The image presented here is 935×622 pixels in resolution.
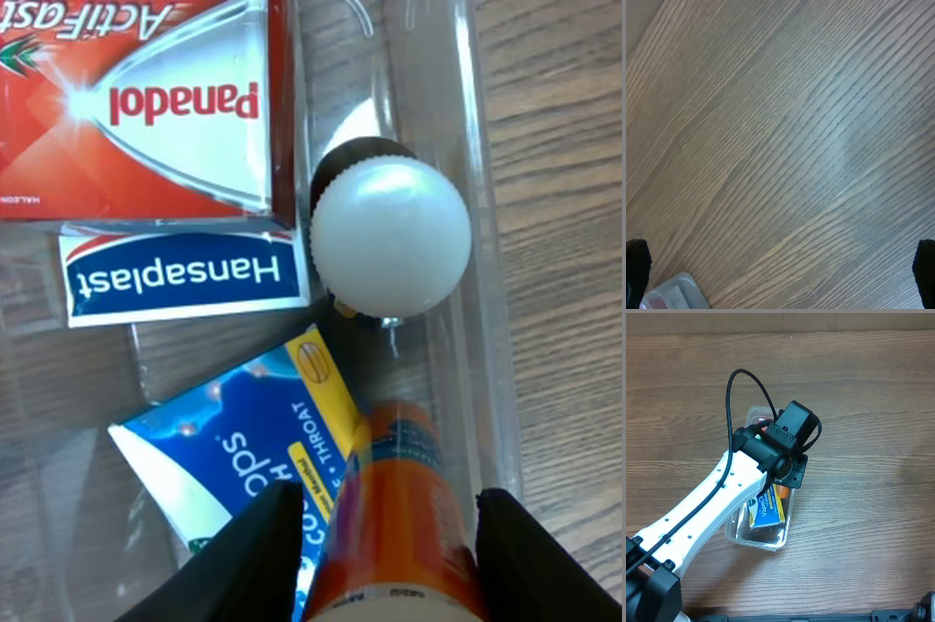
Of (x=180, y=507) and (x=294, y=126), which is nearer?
(x=294, y=126)

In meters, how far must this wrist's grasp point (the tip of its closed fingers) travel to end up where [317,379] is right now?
0.096

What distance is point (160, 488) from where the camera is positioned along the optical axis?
0.203m

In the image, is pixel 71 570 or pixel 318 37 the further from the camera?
pixel 71 570

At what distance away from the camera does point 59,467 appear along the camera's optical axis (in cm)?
24.2

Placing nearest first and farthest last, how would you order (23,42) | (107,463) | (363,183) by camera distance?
(363,183) < (23,42) < (107,463)

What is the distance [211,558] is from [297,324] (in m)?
0.153

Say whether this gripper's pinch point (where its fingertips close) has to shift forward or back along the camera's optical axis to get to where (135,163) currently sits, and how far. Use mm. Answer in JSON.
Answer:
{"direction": "forward", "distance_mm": 49}

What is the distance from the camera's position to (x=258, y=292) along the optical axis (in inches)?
7.03

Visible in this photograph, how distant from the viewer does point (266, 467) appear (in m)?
0.194

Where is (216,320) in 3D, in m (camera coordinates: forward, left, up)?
(0.223, 0.035, -0.004)

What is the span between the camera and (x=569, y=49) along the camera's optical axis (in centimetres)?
19.5

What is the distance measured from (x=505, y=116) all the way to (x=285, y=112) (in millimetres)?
98

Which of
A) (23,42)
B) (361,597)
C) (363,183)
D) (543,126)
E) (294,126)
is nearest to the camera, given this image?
(361,597)

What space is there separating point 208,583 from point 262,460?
133 millimetres

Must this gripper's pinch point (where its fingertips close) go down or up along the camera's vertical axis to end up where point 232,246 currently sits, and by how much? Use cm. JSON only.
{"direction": "up", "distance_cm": 5.4}

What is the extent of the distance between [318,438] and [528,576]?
131 millimetres

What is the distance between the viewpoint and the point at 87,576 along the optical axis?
0.246 m

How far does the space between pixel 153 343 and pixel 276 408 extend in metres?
0.065

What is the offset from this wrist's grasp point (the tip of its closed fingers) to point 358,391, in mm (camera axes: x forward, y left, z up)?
(126, -7, 2)

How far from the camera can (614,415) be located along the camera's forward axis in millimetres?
213

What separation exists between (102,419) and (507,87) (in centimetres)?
20.3

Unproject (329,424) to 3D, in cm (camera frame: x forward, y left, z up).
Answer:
(19.0, -0.7, -3.8)

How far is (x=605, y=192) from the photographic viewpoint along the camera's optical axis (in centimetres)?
20.1

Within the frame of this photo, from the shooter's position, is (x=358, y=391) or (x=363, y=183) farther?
(x=358, y=391)

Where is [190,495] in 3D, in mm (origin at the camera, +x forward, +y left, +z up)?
(200, 40, -63)

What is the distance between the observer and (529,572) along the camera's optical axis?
0.062m
